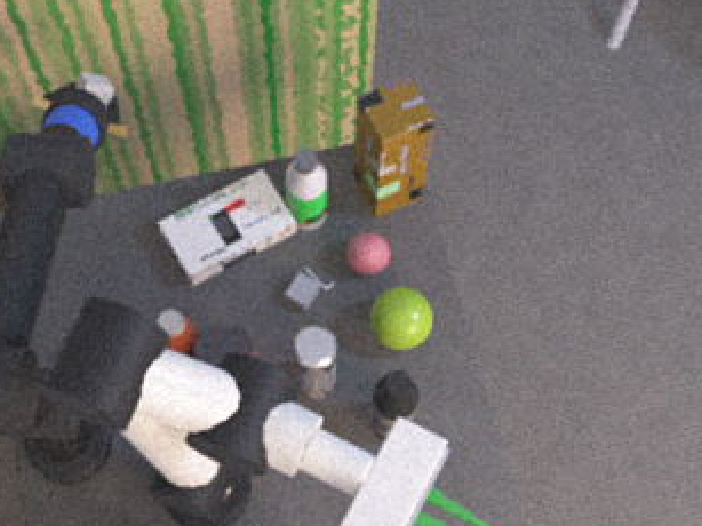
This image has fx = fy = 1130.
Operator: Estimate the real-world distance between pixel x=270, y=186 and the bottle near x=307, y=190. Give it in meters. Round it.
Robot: The vector from pixel x=270, y=186 to the bottle near x=307, y=190 has a length of 0.1 meters.
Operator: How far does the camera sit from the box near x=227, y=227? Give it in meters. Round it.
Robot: In camera coordinates, the box near x=227, y=227 has a depth of 1.5 meters.
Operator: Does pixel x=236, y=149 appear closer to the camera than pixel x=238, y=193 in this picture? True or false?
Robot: False
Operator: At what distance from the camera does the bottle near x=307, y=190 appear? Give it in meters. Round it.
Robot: Seen from the camera, the bottle near x=307, y=190 lies at a depth of 1.5 meters.
